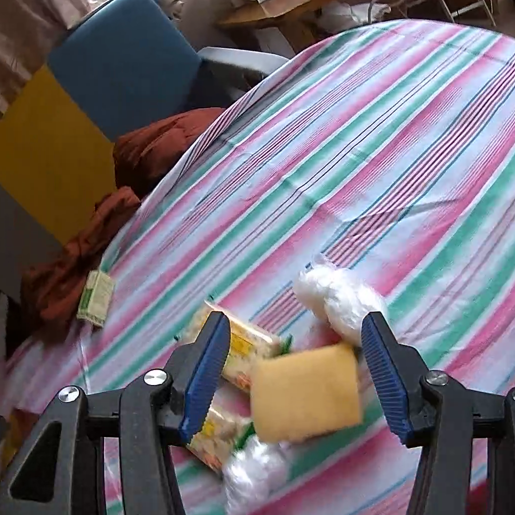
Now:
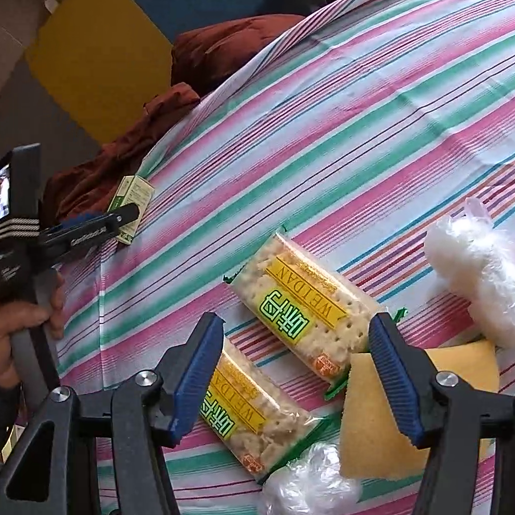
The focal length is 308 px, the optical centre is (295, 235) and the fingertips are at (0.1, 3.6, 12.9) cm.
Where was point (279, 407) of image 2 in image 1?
[222, 416]
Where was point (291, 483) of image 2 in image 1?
[235, 463]
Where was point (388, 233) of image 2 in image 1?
[279, 287]
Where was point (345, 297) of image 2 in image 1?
[252, 335]
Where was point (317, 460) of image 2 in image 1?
[250, 445]
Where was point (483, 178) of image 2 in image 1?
[344, 233]
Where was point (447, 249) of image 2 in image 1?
[303, 291]
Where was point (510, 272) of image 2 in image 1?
[346, 296]
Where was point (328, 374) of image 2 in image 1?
[247, 386]
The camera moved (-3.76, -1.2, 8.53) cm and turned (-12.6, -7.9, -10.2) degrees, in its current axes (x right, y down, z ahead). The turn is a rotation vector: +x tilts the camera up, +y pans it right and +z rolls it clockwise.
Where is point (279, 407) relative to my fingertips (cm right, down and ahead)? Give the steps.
In image 1: (222, 416)
Lens distortion: too large to triangulate
Estimated depth ≈ 14.9 cm
Right of the camera ≈ -0.9 cm
Down from the camera ≈ 9.4 cm
From the fingertips = (right, down, depth) - fingertips = (-0.9, 9.4, 14.9) - (0.1, 3.6, 12.9) = (-1.0, 5.8, 2.0) cm
Between the fingers? no
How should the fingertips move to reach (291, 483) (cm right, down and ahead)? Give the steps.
In image 1: (235, 463)
Lens distortion: large, but it has little effect on this depth
Without the rotation = (235, 463) rotated by (12.6, 7.9, 10.2) degrees = (254, 360)
Disparity in y = 360 - 483 = -123 px
Pixels from centre = 360 - 235 = 125 px
Depth = (focal length × move down - pixels from centre × move ahead) / disparity = (308 × (-1.2) - 125 × 8.53) / (-123) = (-369.6 - 1066.25) / (-123) = -1435.85 / (-123) = 11.7 cm
Right of the camera ≈ -0.2 cm
Down from the camera ≈ 12.4 cm
From the fingertips = (right, down, depth) - fingertips = (-0.2, 12.4, 11.7) - (0.1, 3.6, 12.9) = (-0.3, 8.8, -1.2) cm
Between the fingers? no
